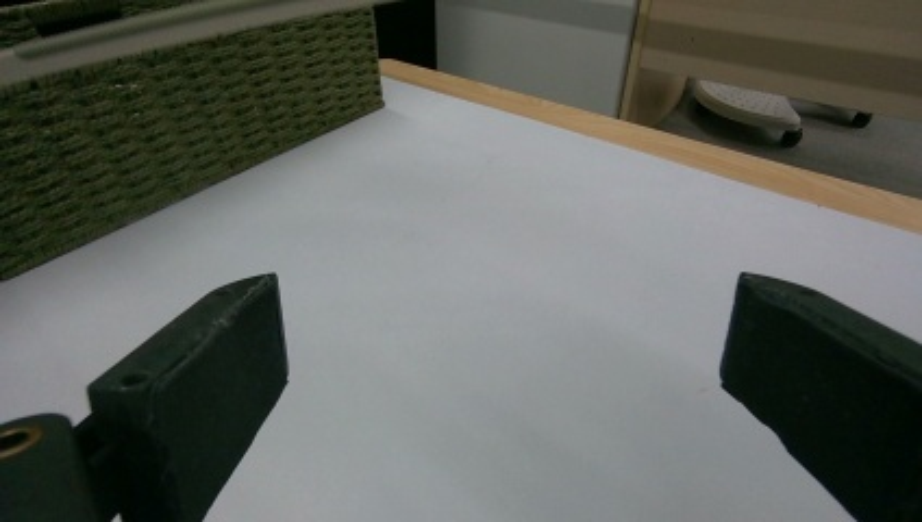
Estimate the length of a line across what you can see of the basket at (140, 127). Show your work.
True size ~ 10.9 cm
Edge pixels: (144, 53), (205, 186)
Apparent size = sqrt((205 - 144)**2 + (186 - 53)**2) = 146 px
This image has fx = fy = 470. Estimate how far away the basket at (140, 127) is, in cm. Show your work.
Distance from the camera = focal length * true size / apparent size = 470 * 10.9 / 146 = 35.1 cm
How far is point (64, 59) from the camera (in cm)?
31.9
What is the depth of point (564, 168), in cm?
41.9
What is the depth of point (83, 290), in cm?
32.1
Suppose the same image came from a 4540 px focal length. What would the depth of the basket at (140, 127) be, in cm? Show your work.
Distance from the camera = focal length * true size / apparent size = 4540 * 10.9 / 146 = 338.9 cm
